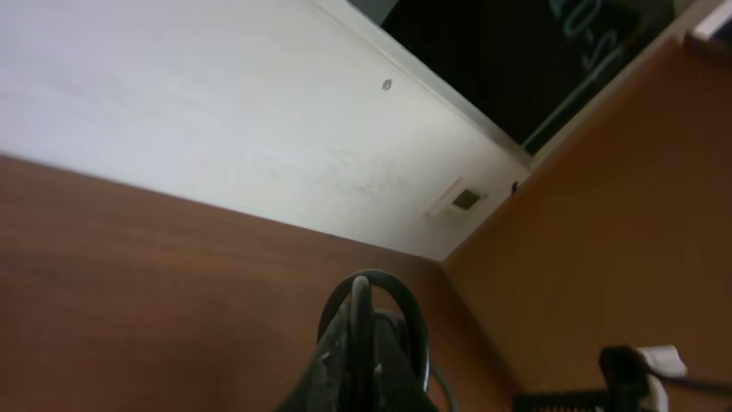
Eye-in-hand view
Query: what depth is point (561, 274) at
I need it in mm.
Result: 897 mm.
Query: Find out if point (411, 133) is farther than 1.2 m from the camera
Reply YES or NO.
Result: NO.
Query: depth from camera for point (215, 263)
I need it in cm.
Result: 54.7 cm.
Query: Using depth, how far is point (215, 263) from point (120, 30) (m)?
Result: 0.319 m.
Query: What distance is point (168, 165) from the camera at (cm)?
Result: 55.7 cm.
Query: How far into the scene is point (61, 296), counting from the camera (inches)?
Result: 15.0 in.
